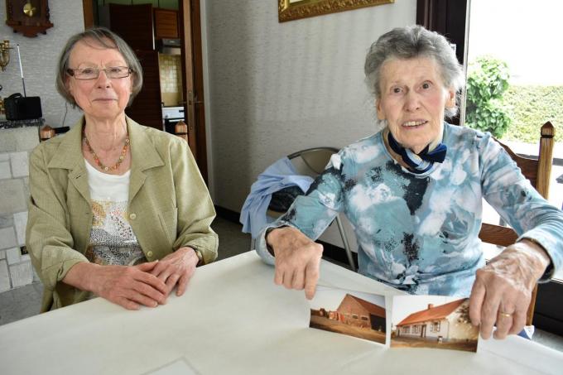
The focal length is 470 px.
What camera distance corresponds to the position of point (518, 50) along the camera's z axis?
2.40m

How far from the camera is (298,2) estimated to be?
336cm

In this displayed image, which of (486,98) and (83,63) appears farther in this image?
(486,98)

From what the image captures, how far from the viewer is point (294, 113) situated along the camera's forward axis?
11.8 feet

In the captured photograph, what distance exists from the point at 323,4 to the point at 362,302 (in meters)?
2.67

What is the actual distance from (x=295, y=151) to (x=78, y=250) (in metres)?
2.34

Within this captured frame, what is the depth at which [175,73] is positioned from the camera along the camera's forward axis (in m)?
8.48

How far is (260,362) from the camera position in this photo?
0.84 metres

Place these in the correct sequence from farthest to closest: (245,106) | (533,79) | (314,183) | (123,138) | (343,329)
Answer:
(245,106), (533,79), (123,138), (314,183), (343,329)

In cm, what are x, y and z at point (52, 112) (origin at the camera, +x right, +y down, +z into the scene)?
(-183, -60, 372)

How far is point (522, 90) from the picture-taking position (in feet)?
7.96

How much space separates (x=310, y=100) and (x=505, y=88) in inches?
53.8

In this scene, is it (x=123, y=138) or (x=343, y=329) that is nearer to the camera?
(x=343, y=329)

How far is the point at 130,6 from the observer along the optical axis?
7.29 m

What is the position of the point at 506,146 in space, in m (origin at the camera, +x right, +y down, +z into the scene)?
(0.70, -0.13, 1.46)

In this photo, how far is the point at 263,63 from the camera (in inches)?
151

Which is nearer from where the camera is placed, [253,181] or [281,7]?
[281,7]

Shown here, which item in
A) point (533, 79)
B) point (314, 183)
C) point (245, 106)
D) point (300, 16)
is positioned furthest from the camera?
point (245, 106)

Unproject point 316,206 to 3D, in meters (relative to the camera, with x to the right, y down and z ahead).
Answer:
(0.10, 0.05, 1.29)

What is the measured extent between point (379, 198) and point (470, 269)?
1.02 ft

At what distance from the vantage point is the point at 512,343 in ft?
2.81

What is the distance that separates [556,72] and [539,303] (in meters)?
1.17

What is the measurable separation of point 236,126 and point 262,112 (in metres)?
0.42
